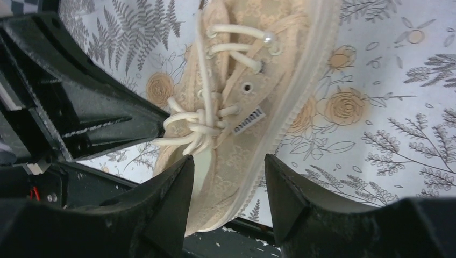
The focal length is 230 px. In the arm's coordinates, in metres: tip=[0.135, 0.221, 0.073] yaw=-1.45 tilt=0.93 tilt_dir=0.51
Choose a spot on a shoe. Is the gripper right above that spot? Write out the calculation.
Shoe: pixel (260, 50)
Where the gripper would land: (236, 157)
Gap right in the picture ~ 0.016 m
Gap up in the picture ~ 0.071 m
Picture right, in the arm's axes = (cos(yaw), sin(yaw)) = (cos(-1.45), sin(-1.45)) = (0.121, -0.993)
Picture up, in the arm's axes = (-sin(yaw), cos(yaw)) = (0.993, 0.121)
Move = gap right * picture right + gap up * picture up = 0.016 * (0.121, -0.993) + 0.071 * (0.993, 0.121) = (0.072, -0.007) m
New position = tip + move = (0.135, 0.221) + (0.072, -0.007) = (0.207, 0.214) m
Length of the move = sqrt(0.072**2 + (-0.007)**2) = 0.072 m
Lined up (within 0.02 m)? 0.072 >= 0.02, so no
